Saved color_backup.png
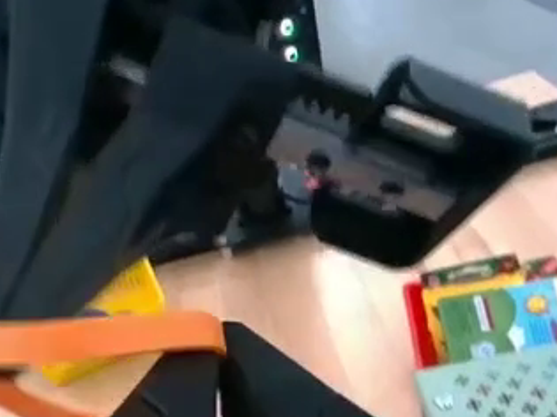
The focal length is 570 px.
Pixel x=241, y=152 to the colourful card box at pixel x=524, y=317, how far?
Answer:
The actual distance between pixel x=241, y=152 and the colourful card box at pixel x=524, y=317 is close to 14.0 inches.
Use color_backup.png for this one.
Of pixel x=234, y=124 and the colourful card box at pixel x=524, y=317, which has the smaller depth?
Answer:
Checking pixel x=234, y=124 against the colourful card box at pixel x=524, y=317, the one with less depth is pixel x=234, y=124.
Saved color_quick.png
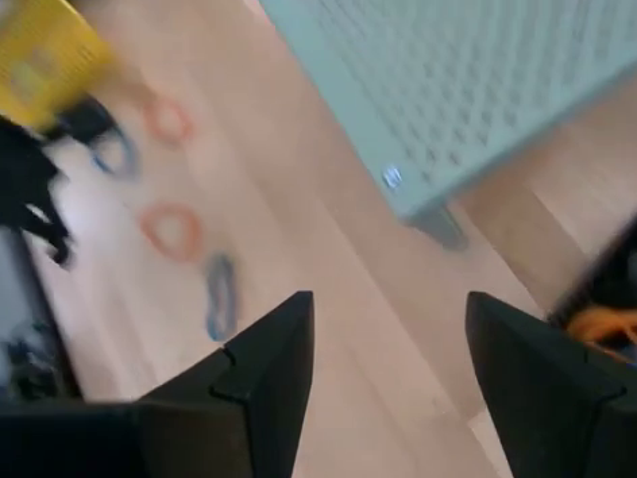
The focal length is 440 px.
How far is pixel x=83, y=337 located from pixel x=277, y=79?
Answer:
From pixel x=83, y=337 to pixel x=277, y=79 it is 13.4 inches.
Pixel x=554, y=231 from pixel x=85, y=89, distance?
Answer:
The real-world distance between pixel x=554, y=231 and pixel x=85, y=89 is approximately 21.3 inches.
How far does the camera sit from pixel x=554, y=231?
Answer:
Pixel x=554, y=231 lies at roughly 12.2 inches from the camera.
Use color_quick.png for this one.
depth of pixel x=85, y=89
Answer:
The distance between the camera and pixel x=85, y=89 comes out to 21.6 inches.
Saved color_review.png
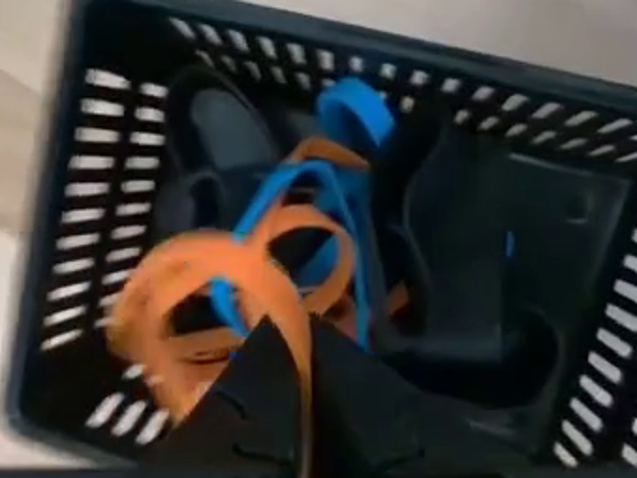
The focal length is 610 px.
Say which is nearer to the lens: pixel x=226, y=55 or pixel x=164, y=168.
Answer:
Between pixel x=226, y=55 and pixel x=164, y=168, the one that comes first in depth is pixel x=226, y=55.
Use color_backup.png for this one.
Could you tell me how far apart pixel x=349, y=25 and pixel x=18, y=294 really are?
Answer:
A string stretched from pixel x=349, y=25 to pixel x=18, y=294 would measure 135.7 inches.
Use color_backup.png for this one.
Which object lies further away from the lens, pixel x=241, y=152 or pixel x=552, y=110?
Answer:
Between pixel x=241, y=152 and pixel x=552, y=110, the object deeper in the scene is pixel x=552, y=110.
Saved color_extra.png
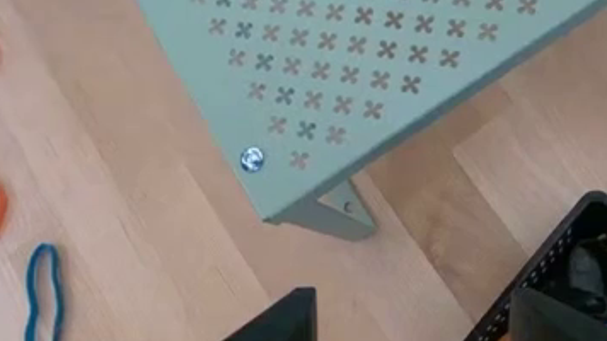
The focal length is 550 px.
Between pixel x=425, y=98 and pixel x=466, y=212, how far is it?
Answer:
As the crow flies, pixel x=466, y=212 to pixel x=425, y=98 is 5.5 inches.
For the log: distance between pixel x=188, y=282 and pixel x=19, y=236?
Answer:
The 3D distance between pixel x=188, y=282 and pixel x=19, y=236 comes to 5.2 inches.
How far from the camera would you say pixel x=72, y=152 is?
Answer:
The photo places pixel x=72, y=152 at a depth of 15.8 inches.
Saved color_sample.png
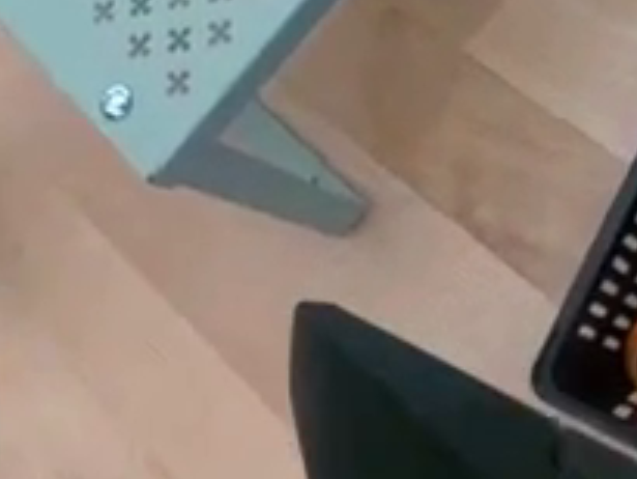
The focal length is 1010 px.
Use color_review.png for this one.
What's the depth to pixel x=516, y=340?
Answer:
The photo places pixel x=516, y=340 at a depth of 6.9 inches.
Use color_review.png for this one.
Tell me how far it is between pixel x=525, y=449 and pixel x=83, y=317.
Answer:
The distance from pixel x=525, y=449 to pixel x=83, y=317 is 5.1 inches.
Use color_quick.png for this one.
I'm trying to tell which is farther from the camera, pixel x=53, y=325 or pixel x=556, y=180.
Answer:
Of pixel x=53, y=325 and pixel x=556, y=180, the one sitting further away is pixel x=53, y=325.
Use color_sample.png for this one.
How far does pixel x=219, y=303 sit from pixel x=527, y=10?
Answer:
The segment joining pixel x=527, y=10 and pixel x=219, y=303 has a length of 5.9 inches.
